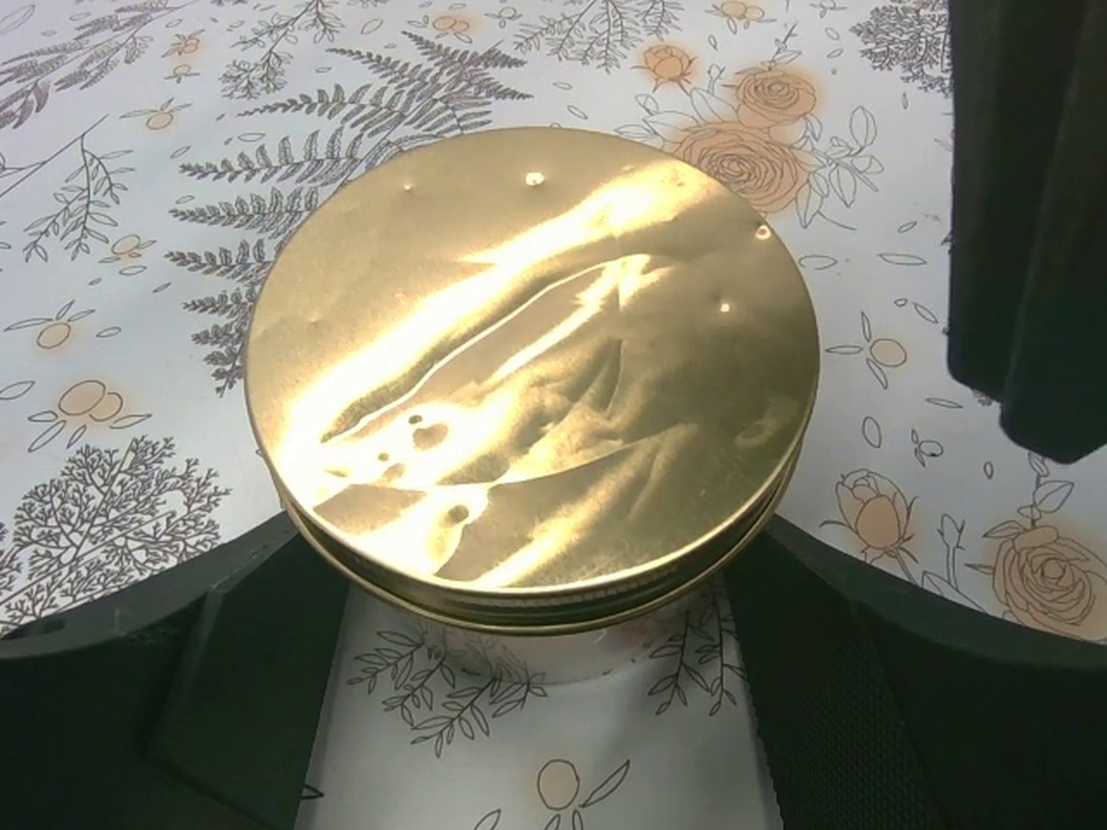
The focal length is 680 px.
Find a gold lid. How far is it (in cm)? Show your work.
Pixel: (531, 355)
Opposite edges: (246, 392), (816, 342)
Size in pixels = √((816 - 246)² + (392 - 342)²) = 572 px
Actual size ≈ 7.8 cm
Depth = focal length · actual size / size in pixels = 680 · 7.8 / 572 = 9.3 cm
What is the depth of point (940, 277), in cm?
18.8
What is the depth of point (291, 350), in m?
0.094
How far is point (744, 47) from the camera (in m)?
0.242
